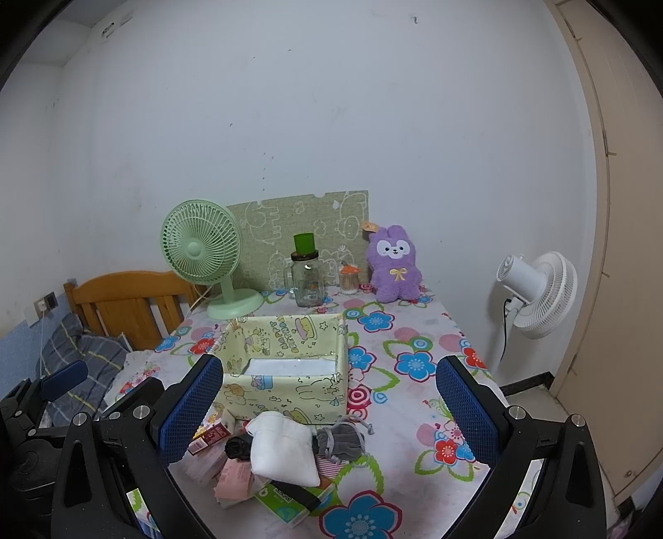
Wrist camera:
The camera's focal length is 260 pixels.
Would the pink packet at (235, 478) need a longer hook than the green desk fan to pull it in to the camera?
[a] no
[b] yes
a
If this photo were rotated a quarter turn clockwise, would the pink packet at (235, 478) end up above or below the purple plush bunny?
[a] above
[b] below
a
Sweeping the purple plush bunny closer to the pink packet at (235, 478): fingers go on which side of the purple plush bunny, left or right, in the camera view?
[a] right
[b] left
a
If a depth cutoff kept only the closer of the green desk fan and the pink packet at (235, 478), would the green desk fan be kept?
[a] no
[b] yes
a
